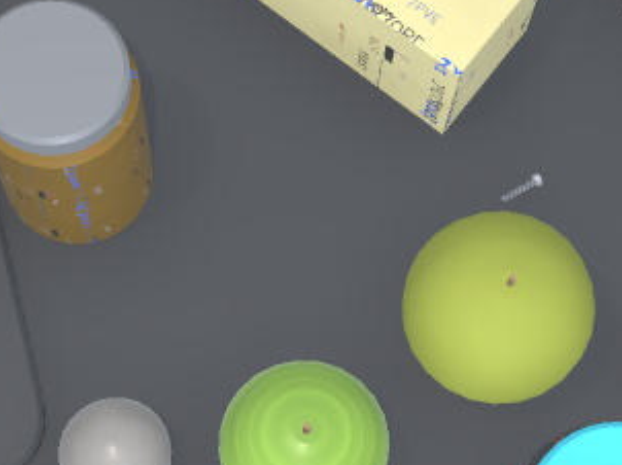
- pixel (13, 282) depth (from camera): 77 centimetres.
- distance from pixel (559, 359) to pixel (91, 182): 19 centimetres.
- distance from camera to pixel (89, 239): 77 centimetres.
- estimated depth of pixel (52, 60): 68 centimetres.
